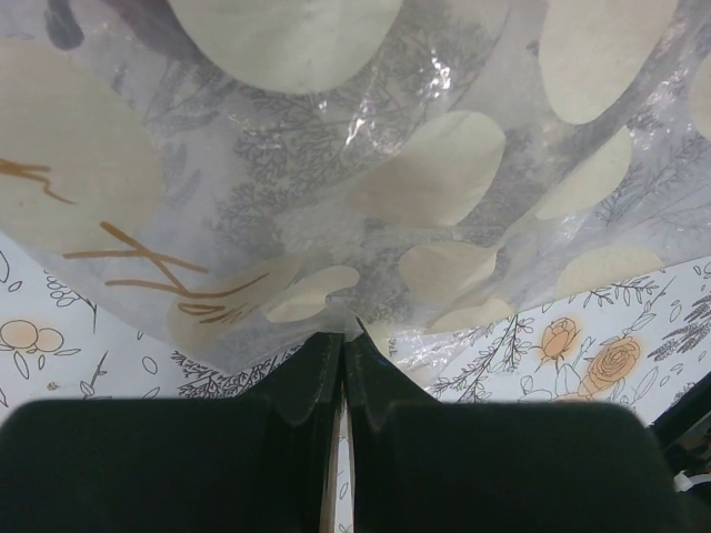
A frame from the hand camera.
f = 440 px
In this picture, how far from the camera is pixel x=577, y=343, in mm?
186

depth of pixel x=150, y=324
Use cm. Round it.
13

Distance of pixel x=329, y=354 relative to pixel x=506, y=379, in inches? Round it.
4

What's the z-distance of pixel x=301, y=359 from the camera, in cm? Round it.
10

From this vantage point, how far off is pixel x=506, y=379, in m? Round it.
0.19

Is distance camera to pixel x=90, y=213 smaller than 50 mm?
no

